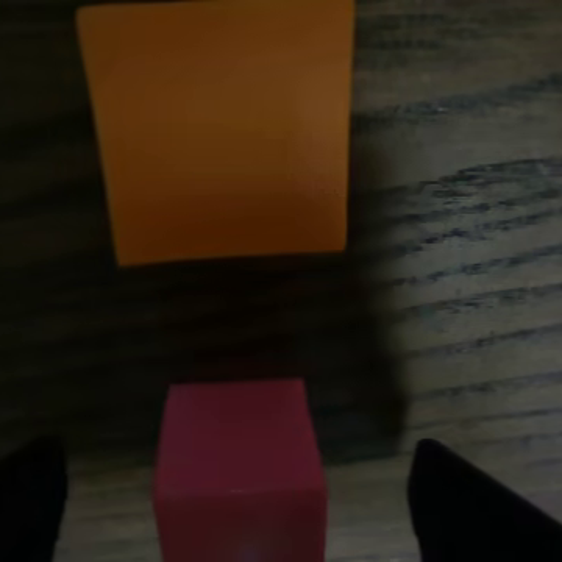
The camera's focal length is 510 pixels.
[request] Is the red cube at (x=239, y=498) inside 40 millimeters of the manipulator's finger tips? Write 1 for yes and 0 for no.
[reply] 1
